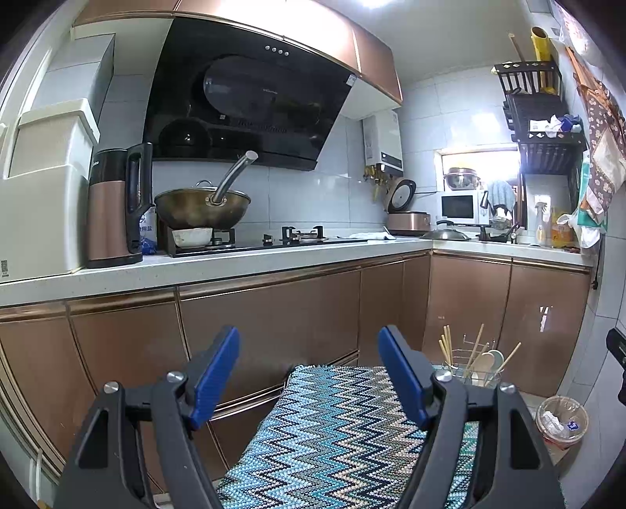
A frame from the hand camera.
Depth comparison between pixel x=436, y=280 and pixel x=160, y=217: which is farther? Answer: Pixel x=436, y=280
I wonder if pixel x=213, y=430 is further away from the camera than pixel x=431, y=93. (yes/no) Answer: No
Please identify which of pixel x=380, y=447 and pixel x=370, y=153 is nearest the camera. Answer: Pixel x=380, y=447
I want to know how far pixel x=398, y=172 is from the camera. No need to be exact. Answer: Approximately 1632 mm
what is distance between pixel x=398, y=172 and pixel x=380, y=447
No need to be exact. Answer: Approximately 1738 mm
